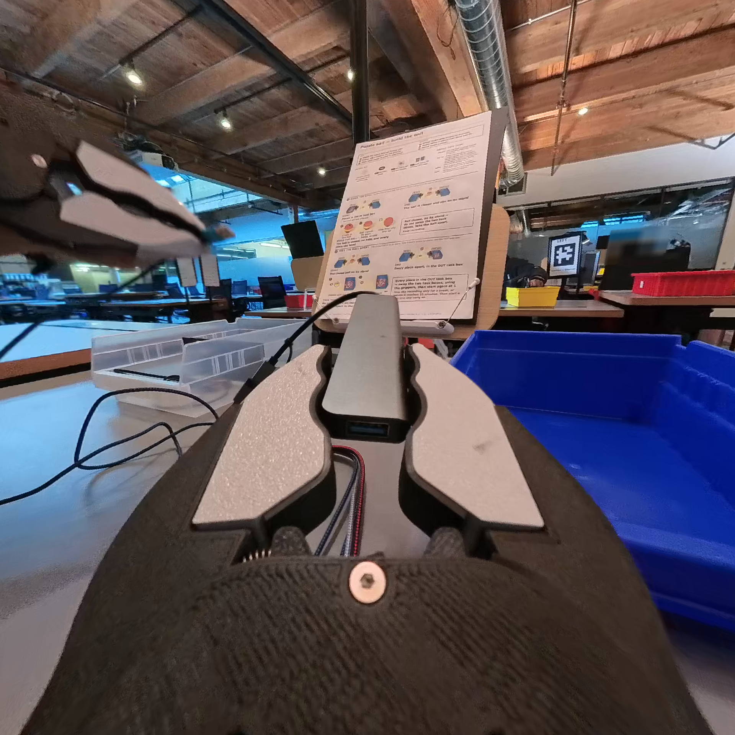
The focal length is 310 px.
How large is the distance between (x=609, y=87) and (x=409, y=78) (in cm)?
336.8

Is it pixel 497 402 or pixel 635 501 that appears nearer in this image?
pixel 635 501

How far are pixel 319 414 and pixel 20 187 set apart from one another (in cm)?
23.9

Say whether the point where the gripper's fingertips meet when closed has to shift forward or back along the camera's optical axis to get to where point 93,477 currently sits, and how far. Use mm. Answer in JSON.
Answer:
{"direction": "forward", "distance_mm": 144}

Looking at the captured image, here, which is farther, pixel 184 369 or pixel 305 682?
pixel 184 369

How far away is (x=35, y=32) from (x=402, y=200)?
16.815ft

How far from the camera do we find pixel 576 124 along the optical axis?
195.99 inches

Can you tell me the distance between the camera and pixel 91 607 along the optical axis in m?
0.050

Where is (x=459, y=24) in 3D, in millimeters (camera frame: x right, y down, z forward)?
(756, -2826, 2542)

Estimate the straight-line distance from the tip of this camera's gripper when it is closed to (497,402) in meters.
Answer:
0.332

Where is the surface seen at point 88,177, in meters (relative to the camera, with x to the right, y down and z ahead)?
(-0.189, -0.129, 0.209)

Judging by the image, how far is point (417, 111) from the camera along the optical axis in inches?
187.86

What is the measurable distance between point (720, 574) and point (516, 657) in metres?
0.157

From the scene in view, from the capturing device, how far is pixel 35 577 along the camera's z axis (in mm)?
188

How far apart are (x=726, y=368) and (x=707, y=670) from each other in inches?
9.11

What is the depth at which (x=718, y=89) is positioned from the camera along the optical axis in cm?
417.5

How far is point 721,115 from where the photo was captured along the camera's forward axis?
4531mm

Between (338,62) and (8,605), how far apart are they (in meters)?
5.197

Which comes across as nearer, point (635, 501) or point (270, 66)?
point (635, 501)

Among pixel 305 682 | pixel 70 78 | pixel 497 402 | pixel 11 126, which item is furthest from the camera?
pixel 70 78

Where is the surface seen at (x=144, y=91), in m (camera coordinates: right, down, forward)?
(-2.979, -3.690, 4.119)

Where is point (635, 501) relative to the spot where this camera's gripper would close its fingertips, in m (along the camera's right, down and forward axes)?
(0.202, 0.109, 0.088)

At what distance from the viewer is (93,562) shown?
197 millimetres

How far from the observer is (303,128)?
187.03 inches

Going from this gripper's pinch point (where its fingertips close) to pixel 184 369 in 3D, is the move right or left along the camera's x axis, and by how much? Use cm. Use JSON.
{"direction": "left", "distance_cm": 22.9}

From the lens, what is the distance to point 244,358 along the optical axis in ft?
1.538

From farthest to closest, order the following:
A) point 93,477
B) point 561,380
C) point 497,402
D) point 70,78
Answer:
point 70,78 > point 497,402 > point 561,380 > point 93,477
